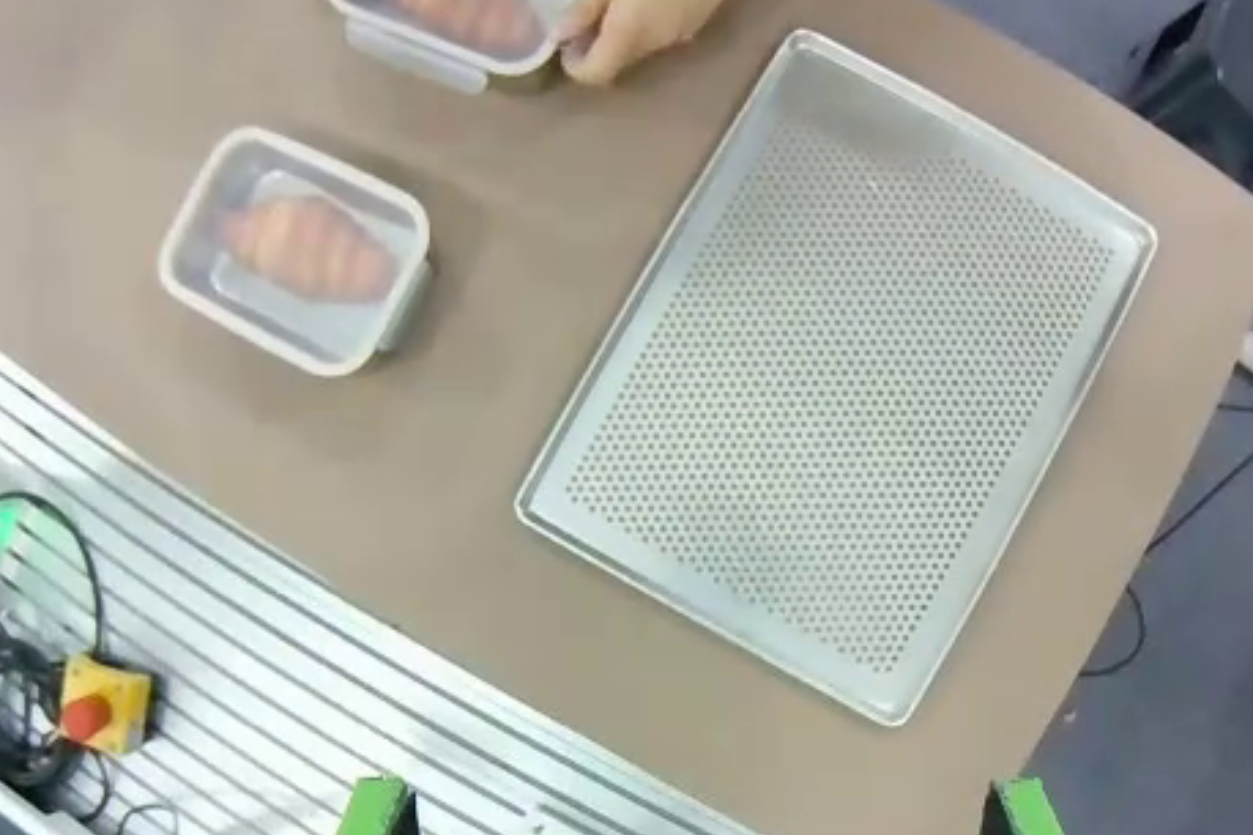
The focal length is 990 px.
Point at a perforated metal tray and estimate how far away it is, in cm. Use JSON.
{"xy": [854, 379], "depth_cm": 66.6}
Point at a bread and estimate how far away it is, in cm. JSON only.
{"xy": [305, 250], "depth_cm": 63.7}
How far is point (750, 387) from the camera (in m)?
0.67
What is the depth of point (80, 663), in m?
0.77
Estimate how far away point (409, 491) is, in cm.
67.8
